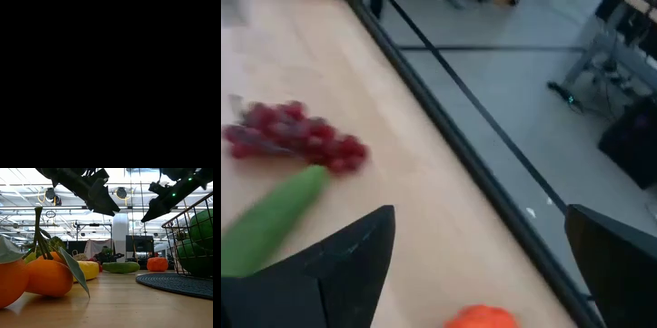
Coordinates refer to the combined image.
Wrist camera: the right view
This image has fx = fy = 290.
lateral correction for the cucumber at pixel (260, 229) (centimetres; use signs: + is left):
16.2
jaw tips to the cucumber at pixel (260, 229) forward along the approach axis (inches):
4.0
